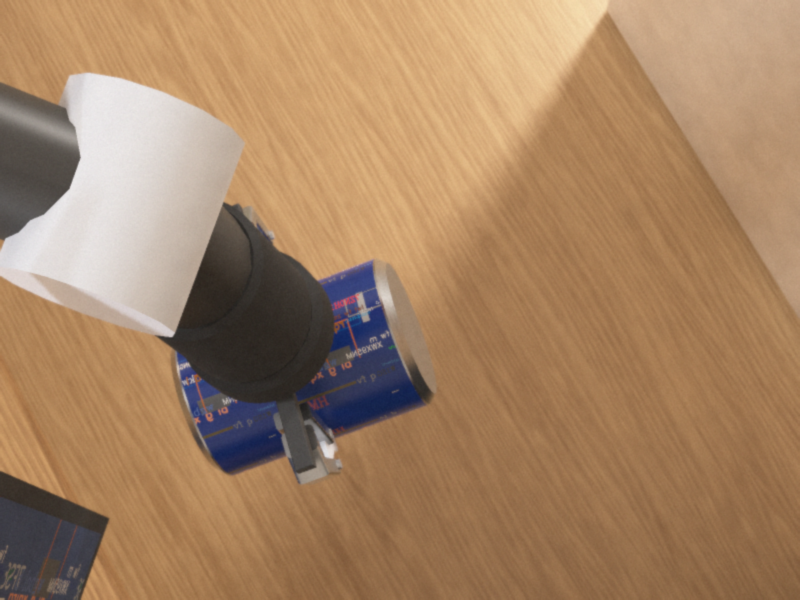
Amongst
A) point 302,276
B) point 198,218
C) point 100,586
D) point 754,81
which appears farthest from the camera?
point 754,81

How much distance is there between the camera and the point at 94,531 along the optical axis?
876 mm

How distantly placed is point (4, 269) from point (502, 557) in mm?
1248

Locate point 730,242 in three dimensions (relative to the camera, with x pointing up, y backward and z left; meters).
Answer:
(0.061, -1.871, -0.349)

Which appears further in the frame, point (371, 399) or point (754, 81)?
point (754, 81)

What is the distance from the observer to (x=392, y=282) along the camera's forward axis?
835mm

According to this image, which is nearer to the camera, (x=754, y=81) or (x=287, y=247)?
(x=754, y=81)

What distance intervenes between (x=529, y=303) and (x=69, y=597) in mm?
1049

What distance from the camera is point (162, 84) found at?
1.91 m

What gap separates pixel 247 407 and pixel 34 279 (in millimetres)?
218

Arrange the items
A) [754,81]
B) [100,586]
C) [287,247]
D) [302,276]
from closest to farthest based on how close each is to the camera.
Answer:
[302,276] < [100,586] < [754,81] < [287,247]

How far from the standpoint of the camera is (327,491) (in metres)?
1.82

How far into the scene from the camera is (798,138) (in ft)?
5.16

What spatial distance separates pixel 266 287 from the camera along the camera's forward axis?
2.303 ft

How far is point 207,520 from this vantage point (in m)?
1.82

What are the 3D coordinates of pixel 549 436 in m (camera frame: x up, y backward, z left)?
(-0.141, -1.833, -0.155)

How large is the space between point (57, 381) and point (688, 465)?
660mm

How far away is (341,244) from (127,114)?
4.156 ft

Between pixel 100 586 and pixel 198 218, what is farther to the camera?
pixel 100 586

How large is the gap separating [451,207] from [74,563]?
107.6 centimetres

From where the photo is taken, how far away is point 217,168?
62.3cm

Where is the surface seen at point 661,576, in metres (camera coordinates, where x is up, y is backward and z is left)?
(-0.281, -1.804, -0.266)

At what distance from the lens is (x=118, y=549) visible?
1.81 metres
